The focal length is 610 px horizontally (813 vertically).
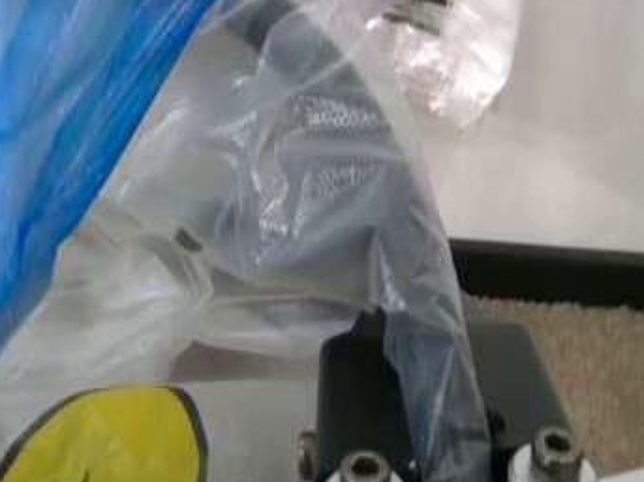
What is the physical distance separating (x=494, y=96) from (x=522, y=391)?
27.8 centimetres

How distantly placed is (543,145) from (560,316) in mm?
136

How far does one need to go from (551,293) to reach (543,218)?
6.5 cm

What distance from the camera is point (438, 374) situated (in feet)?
0.326

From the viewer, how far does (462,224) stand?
21.00 inches

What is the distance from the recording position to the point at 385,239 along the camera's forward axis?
111mm

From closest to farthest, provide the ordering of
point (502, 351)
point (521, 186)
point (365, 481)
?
point (365, 481), point (502, 351), point (521, 186)

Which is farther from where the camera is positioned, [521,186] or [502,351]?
[521,186]

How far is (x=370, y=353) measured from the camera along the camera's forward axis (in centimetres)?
11.6

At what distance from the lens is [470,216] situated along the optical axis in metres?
0.527

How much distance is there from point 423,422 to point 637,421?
46.1cm

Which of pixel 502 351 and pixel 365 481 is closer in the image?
pixel 365 481

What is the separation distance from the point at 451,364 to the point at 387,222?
23mm

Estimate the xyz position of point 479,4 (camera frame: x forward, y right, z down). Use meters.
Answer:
(0.355, 0.091, -0.101)

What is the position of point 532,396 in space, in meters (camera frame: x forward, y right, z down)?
(0.103, 0.037, 0.020)

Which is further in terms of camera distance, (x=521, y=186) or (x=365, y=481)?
(x=521, y=186)

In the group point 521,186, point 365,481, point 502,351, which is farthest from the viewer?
point 521,186

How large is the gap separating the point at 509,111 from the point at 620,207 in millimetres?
116

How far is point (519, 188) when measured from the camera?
501 millimetres

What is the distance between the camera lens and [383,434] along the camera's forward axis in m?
0.100

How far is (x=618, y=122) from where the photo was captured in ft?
1.479

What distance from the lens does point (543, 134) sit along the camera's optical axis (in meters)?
0.469

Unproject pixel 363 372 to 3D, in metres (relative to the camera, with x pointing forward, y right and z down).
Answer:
(0.112, 0.008, 0.018)
